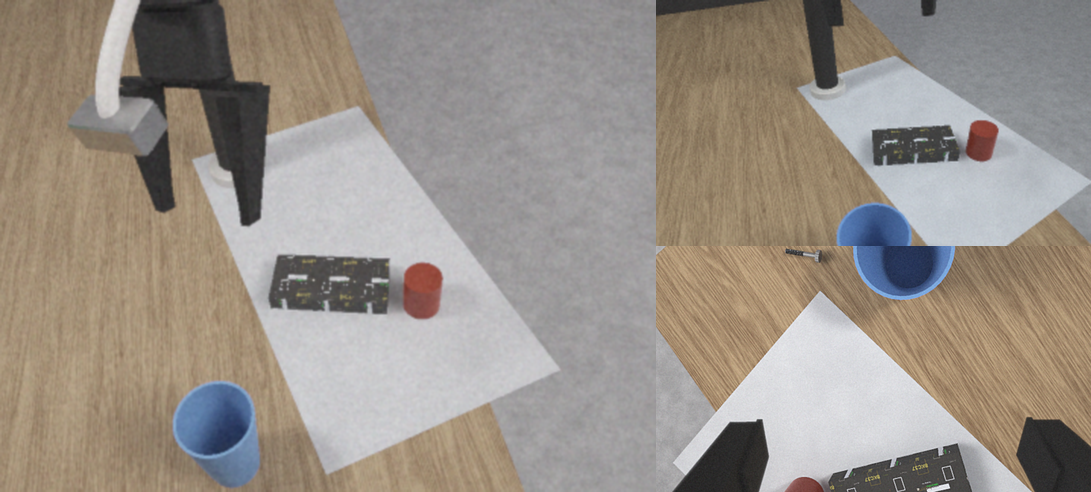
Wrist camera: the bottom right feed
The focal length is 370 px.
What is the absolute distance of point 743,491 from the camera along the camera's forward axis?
0.097m

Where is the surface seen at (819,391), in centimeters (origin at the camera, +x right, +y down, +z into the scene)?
(-6.6, 2.7, 45.3)

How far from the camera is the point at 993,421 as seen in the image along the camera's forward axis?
431mm

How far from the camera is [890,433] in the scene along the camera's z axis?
449 millimetres

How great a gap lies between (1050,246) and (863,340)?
0.728 feet

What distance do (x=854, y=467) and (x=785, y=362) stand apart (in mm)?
156

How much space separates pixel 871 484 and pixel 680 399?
4.282 feet

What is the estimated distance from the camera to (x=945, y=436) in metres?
0.441

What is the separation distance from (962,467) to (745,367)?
0.285 m

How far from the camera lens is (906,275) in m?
0.415

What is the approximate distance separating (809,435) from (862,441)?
67 mm

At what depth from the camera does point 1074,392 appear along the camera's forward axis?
41.4cm

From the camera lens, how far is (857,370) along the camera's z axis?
443 mm

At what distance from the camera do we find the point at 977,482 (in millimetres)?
444

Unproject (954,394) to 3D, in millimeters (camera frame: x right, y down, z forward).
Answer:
(93, 29, 432)

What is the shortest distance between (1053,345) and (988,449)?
136 millimetres

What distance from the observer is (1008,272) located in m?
0.404

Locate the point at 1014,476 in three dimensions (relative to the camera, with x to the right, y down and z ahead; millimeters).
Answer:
(163, 124, 437)
